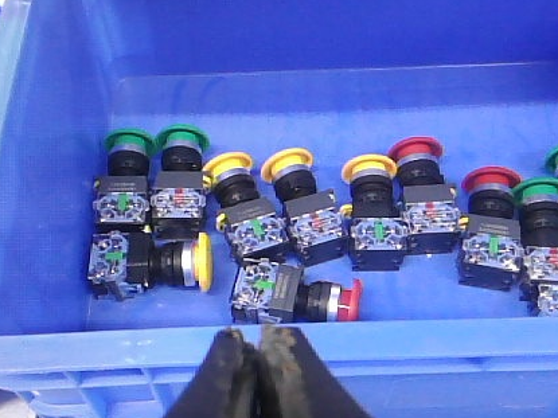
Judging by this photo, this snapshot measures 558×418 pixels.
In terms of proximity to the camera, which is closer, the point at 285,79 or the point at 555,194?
the point at 555,194

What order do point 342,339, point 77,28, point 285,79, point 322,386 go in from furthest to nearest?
point 285,79, point 77,28, point 342,339, point 322,386

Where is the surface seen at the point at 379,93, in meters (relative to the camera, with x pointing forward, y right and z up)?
(0.533, 0.080, 0.092)

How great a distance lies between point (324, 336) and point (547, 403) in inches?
5.65

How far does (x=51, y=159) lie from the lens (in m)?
0.36

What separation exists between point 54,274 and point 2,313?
74 mm

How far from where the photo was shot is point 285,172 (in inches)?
17.85

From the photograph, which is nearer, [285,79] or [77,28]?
[77,28]

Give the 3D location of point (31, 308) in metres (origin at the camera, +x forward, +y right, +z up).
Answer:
(0.318, -0.121, -0.049)

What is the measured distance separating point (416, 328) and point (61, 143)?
24.1 centimetres

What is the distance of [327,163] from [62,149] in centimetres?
19.6

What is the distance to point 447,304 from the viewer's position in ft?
1.41

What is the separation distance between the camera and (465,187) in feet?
1.52

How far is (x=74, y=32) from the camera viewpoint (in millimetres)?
427

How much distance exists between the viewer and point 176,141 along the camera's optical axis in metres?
0.46

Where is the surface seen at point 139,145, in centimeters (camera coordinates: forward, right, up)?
(46.1, -9.8, 4.4)

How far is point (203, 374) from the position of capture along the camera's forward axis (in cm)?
10.6

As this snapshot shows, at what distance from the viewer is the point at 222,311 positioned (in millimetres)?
418

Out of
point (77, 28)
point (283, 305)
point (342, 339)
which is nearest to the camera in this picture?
point (342, 339)

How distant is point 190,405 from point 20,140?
0.845ft

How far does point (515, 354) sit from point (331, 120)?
0.30 meters

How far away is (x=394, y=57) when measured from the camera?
21.16 inches

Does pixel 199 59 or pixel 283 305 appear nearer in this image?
pixel 283 305
